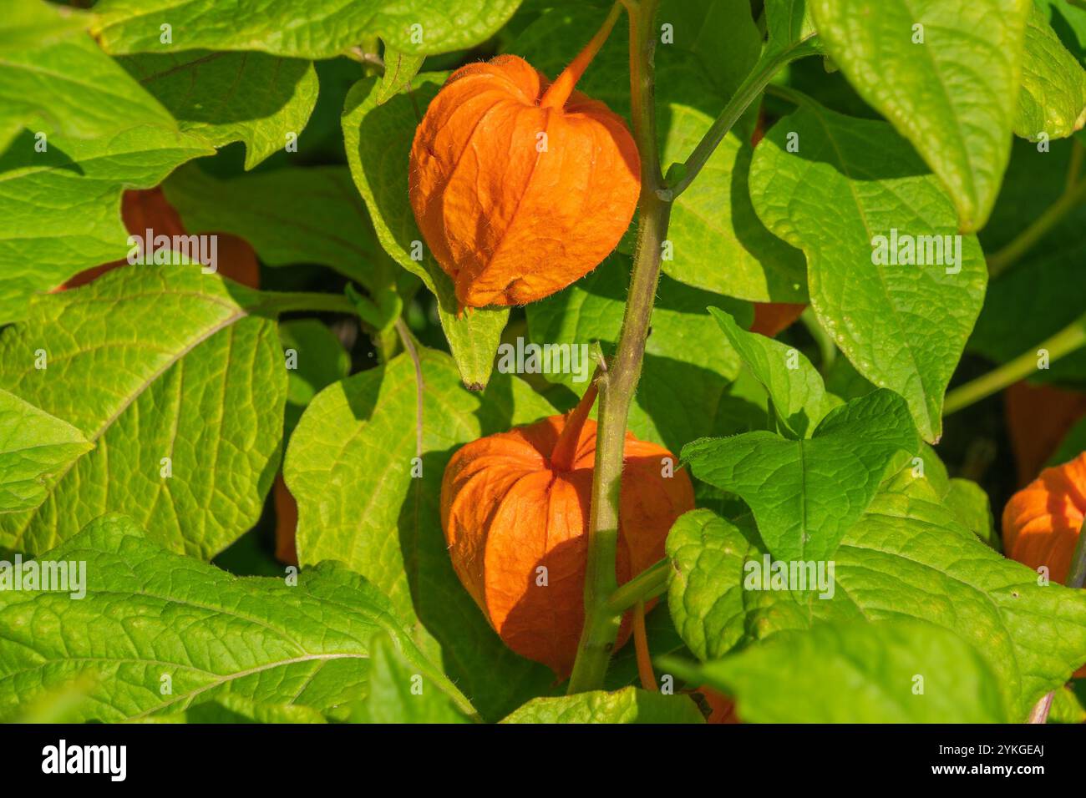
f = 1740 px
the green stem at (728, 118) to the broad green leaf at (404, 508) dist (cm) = 12.9
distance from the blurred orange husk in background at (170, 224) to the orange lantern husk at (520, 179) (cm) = 17.3
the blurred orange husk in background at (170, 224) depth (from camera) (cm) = 47.7
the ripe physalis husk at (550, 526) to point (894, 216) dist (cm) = 10.8
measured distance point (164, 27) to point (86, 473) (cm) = 13.9
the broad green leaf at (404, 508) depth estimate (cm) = 41.2
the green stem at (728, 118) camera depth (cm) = 33.9
